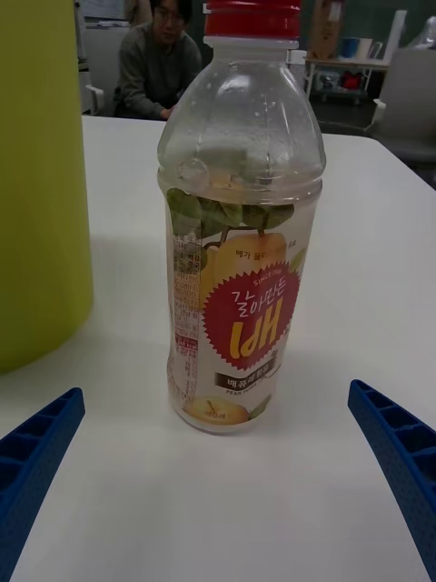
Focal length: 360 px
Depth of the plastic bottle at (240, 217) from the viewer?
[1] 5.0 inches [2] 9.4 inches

1

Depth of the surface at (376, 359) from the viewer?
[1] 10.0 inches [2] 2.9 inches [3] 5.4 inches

1

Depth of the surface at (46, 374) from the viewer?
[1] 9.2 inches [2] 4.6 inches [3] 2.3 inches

1

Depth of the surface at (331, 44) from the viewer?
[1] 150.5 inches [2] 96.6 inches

1

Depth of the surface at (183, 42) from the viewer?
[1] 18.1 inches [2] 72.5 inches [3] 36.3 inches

2

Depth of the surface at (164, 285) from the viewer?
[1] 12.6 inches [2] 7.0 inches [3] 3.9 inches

1

